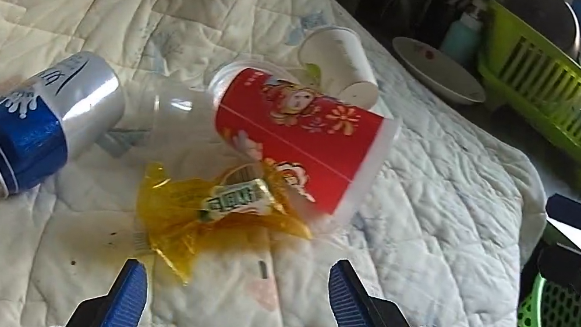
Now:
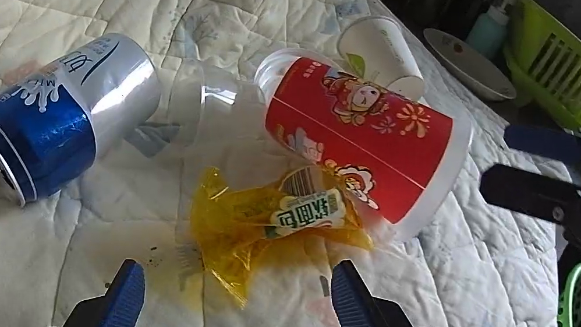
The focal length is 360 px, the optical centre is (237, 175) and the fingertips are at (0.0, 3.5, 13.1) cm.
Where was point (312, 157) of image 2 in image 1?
[254, 155]
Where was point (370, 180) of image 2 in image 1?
[304, 175]
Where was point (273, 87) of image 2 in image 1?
[220, 96]
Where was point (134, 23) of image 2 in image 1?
[108, 40]
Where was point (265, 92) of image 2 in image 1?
[217, 100]
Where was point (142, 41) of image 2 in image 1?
[115, 56]
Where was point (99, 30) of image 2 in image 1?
[77, 47]
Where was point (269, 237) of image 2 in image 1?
[204, 221]
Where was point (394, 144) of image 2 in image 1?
[323, 142]
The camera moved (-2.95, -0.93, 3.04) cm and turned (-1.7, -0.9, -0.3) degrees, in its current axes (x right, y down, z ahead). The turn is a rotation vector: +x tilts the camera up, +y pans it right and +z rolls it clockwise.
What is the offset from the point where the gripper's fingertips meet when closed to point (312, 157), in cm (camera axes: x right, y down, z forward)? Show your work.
Match in image 1: (254, 155)
Lens distortion: small
Corrected for the turn = (254, 155) rotated by (1.7, 0.9, 0.3) degrees = (260, 144)
Disparity in x = 260 − 312 = -52 px
Pixels from centre = 260 − 237 = 23 px
Depth = (focal length × move right − pixels from centre × move ahead) / disparity = (360 × (-2.95) − 23 × 3.04) / (-52) = (-1062 − 69.92) / (-52) = -1131.92 / (-52) = 21.8 cm
Right of the camera = (x − centre x) × depth / focal length = (312 − 237) × 21.8 / 360 = 4.5 cm
Down from the camera = (y − centre y) × depth / focal length = (157 − 175) × 21.8 / 360 = -1.1 cm
From the fingertips = (right, down, depth) − fingertips = (4.5, -1.1, 21.8) − (0.0, 3.5, 13.1) = (4.5, -4.6, 8.7) cm
Between the fingers? no
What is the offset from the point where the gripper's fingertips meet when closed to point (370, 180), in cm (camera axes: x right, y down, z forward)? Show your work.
Match in image 1: (304, 175)
Lens distortion: too large to triangulate
Estimated depth ≈ 19.2 cm
Right of the camera ≈ 7.4 cm
Down from the camera ≈ 0.3 cm
From the fingertips = (right, down, depth) − fingertips = (7.4, 0.3, 19.2) − (0.0, 3.5, 13.1) = (7.4, -3.2, 6.1) cm
Between the fingers? no
